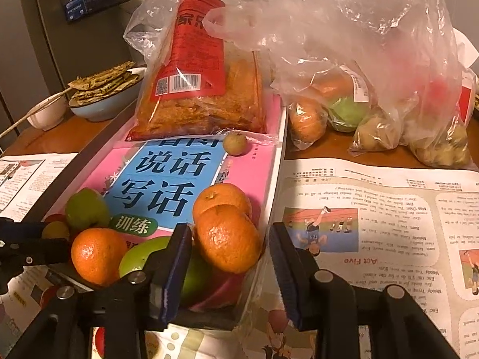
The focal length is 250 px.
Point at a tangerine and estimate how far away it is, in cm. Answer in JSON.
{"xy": [225, 192], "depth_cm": 16.1}
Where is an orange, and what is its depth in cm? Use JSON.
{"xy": [97, 252], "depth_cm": 13.3}
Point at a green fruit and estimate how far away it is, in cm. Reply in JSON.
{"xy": [86, 208], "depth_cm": 17.2}
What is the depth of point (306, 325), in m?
0.062
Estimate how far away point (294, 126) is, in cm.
24.8
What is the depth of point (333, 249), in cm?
15.9
